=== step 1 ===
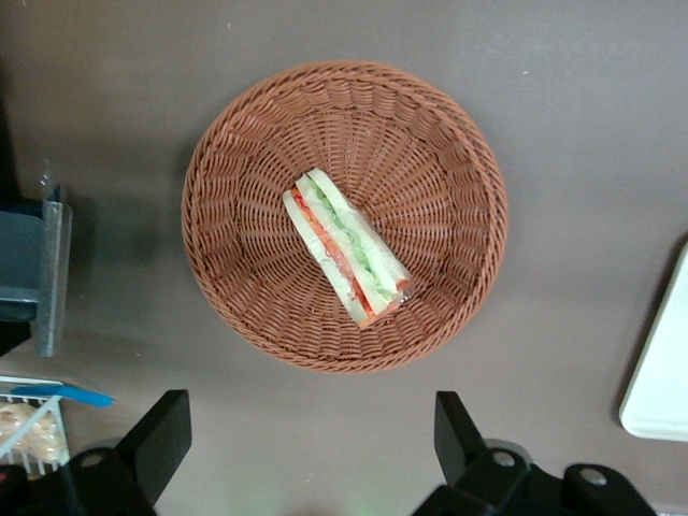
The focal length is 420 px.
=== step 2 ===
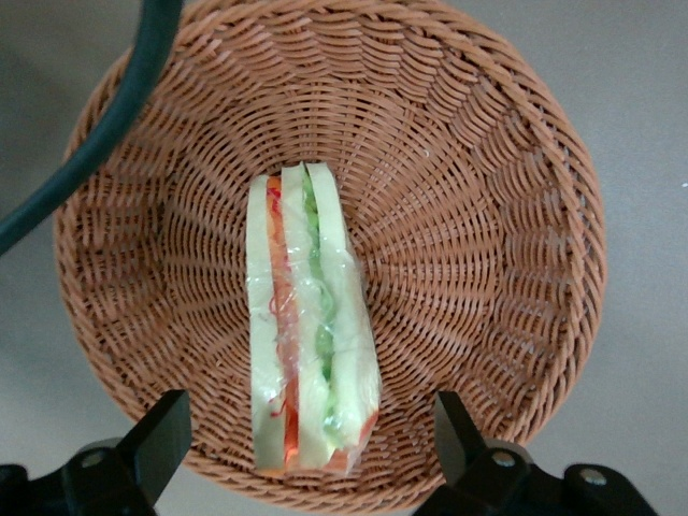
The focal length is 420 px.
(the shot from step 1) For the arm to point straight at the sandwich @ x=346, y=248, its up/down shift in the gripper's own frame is 0.034 m up.
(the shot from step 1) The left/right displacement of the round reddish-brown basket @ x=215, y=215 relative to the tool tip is 0.113 m to the left.
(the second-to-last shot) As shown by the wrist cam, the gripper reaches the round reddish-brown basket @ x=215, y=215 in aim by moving up.
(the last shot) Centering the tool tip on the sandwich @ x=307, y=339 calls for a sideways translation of 0.005 m to the left.
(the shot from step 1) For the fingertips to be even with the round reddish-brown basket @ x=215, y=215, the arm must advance 0.251 m.
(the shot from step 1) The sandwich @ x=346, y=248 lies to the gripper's right.
